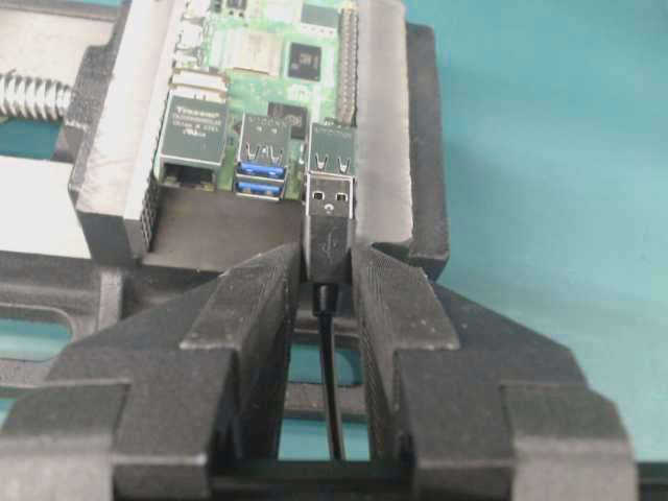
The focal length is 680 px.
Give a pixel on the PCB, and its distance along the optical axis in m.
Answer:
(271, 64), 0.212 m

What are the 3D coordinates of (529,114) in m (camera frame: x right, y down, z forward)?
(0.090, -0.065, 0.305)

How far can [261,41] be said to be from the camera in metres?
0.215

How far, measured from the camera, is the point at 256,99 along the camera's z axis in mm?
204

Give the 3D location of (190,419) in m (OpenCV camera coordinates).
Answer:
(-0.015, 0.018, 0.075)

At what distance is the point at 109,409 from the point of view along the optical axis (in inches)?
2.96

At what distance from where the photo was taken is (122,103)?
19.5 cm

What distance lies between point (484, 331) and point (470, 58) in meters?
0.247

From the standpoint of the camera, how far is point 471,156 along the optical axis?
28.7cm

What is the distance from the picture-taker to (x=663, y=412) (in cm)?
24.0

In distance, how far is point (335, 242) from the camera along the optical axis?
16.9 centimetres

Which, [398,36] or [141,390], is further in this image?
[398,36]

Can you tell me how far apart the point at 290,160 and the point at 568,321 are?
126mm

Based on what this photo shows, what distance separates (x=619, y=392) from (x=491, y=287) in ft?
0.190

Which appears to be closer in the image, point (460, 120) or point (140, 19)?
point (140, 19)

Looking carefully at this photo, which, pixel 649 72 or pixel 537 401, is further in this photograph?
pixel 649 72

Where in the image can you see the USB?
[331, 214]

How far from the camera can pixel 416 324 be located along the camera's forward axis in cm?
9.9
